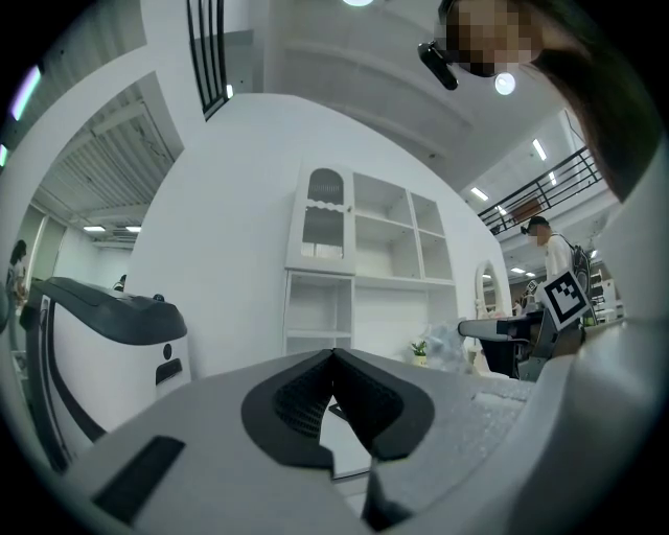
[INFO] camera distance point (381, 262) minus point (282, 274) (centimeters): 17
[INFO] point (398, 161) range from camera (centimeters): 148
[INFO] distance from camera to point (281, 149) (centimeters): 110
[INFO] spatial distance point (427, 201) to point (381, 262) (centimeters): 60
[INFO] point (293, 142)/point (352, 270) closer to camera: point (352, 270)
